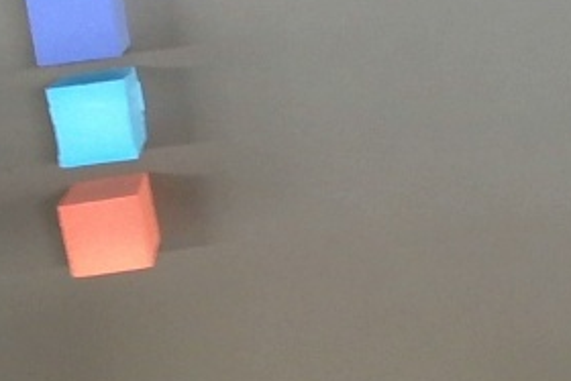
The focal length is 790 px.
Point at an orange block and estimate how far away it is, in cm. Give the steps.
Pixel: (107, 214)
Opposite edges: (100, 178), (117, 272)
Size in pixels = sqrt((117 - 100)^2 + (272 - 178)^2) = 96 px
True size ≈ 7.7 cm
Distance = focal length * true size / size in pixels = 790 * 7.7 / 96 = 63.4 cm
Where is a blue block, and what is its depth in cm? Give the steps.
Pixel: (76, 11)
Opposite edges: (29, 25), (123, 12)
Size in pixels = sqrt((123 - 29)^2 + (25 - 12)^2) = 95 px
True size ≈ 6.7 cm
Distance = focal length * true size / size in pixels = 790 * 6.7 / 95 = 55.7 cm
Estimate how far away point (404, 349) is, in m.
0.698
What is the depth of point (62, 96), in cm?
58.1
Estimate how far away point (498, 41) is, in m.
0.626
